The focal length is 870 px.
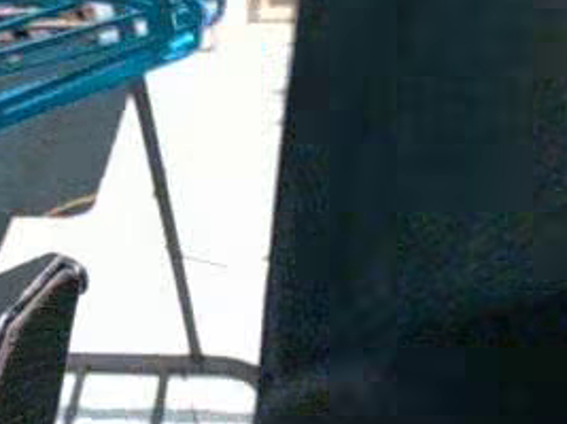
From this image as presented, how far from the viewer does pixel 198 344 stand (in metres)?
0.949

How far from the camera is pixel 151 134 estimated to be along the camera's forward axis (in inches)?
31.33

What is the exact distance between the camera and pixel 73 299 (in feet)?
0.354

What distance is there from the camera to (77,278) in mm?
110

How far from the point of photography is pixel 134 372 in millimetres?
980

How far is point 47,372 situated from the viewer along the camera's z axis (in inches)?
3.81

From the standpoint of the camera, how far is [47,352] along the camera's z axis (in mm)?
97
